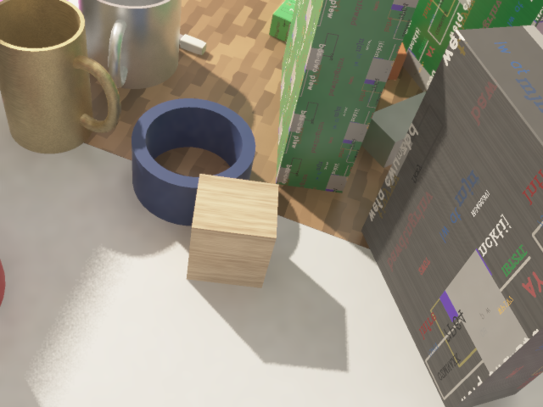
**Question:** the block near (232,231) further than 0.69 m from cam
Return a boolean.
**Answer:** false

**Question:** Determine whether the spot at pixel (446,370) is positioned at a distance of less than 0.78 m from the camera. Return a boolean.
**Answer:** true

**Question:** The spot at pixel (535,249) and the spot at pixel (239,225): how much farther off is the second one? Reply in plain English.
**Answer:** Around 0.094 m deeper.

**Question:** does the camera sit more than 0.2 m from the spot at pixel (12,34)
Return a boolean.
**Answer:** true

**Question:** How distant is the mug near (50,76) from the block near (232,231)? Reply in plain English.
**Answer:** 0.181 m

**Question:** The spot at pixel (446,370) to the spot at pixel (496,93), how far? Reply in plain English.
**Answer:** Estimated: 0.194 m.

